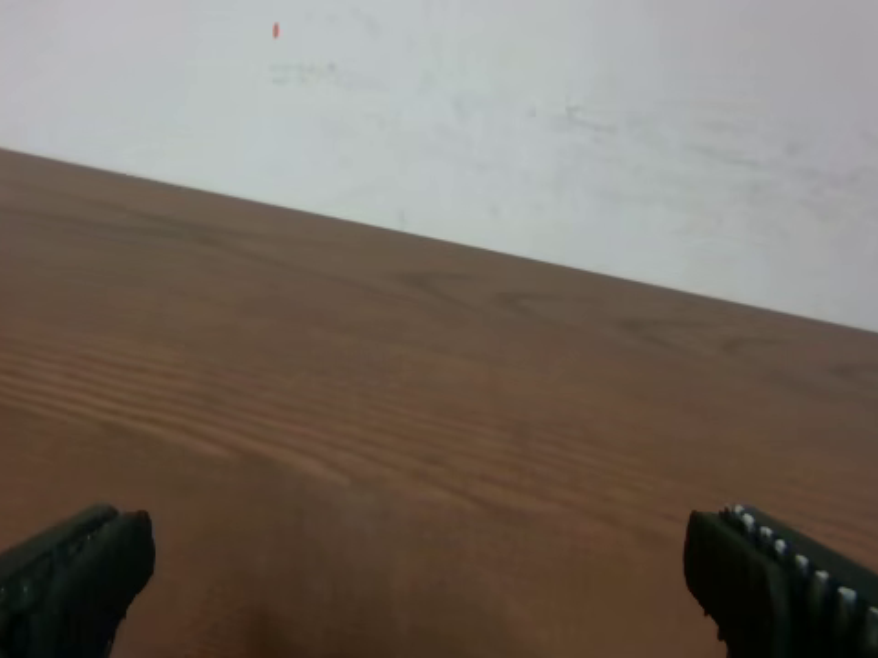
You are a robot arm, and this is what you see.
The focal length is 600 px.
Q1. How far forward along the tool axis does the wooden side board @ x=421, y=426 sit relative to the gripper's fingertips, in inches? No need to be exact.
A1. 10 inches

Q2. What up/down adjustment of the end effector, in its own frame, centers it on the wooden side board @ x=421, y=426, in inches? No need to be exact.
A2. 6 inches down

